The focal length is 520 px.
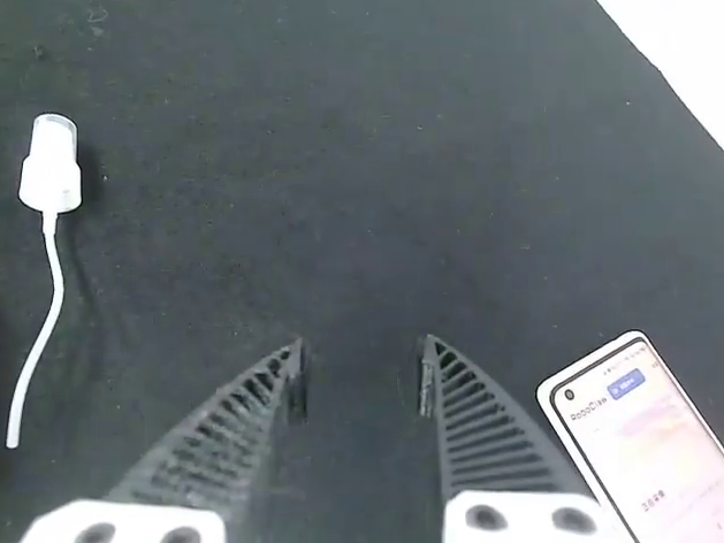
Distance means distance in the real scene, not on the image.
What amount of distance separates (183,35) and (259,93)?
0.176 feet

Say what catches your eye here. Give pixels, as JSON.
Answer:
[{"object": "phone", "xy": [637, 428]}]

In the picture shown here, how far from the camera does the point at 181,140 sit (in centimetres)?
25.6

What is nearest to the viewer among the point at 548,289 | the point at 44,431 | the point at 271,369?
the point at 271,369

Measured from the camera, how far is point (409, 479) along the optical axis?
0.219m

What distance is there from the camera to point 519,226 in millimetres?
275

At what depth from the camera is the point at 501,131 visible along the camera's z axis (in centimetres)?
29.7

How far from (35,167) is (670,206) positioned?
0.327 meters

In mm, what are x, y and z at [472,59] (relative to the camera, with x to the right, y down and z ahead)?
(66, -127, 313)

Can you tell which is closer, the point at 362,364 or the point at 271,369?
the point at 271,369

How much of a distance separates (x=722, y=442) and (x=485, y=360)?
0.125 m

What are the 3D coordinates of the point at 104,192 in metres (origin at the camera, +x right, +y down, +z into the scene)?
(-0.118, -0.036, 0.239)

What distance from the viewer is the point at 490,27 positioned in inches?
12.79

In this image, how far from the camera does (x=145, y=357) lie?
0.707 ft

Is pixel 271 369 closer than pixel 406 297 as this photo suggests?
Yes

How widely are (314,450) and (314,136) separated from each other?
0.507 ft

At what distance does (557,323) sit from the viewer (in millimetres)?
258

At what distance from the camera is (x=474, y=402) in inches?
4.13
